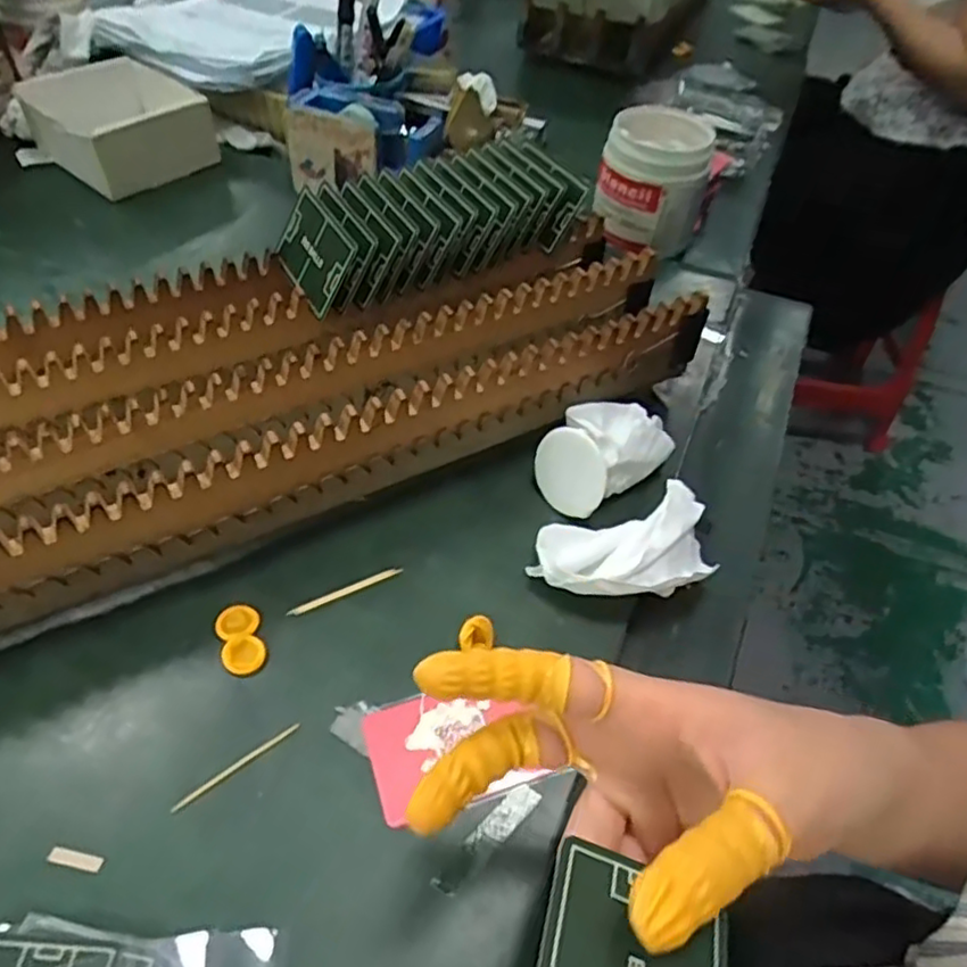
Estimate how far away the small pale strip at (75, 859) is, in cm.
30.2
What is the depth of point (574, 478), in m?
0.429
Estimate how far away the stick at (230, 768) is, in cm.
32.9
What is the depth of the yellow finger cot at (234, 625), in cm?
37.7
